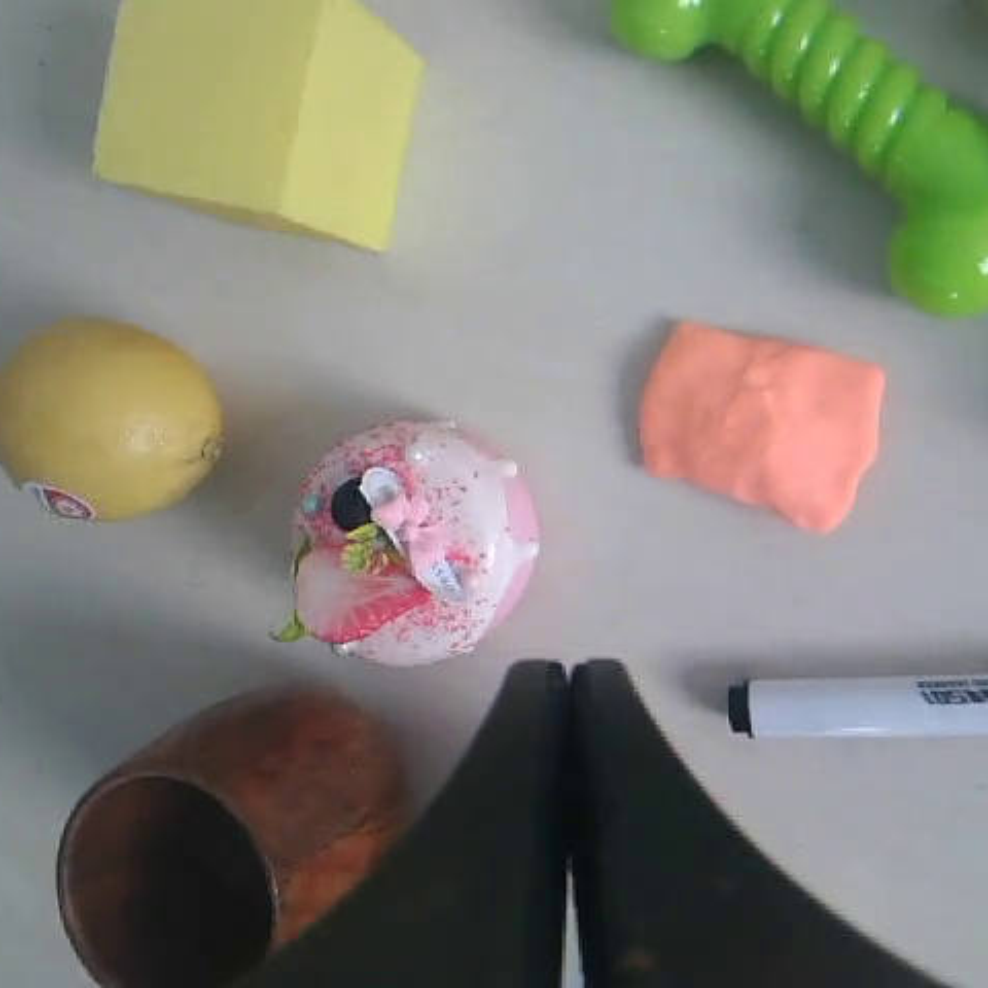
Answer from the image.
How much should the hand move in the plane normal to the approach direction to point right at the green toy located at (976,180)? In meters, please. 0.099 metres to the right, 0.050 metres up
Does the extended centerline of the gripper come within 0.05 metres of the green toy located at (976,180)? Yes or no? no
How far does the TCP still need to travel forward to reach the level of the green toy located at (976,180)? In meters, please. 0.147 metres
